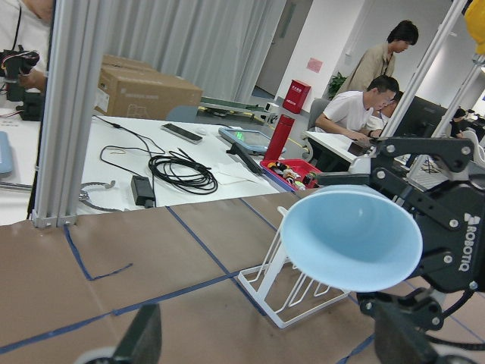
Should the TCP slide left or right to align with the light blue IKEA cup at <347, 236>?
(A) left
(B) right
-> B
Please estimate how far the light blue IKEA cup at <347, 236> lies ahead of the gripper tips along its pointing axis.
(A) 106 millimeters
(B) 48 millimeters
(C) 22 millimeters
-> A
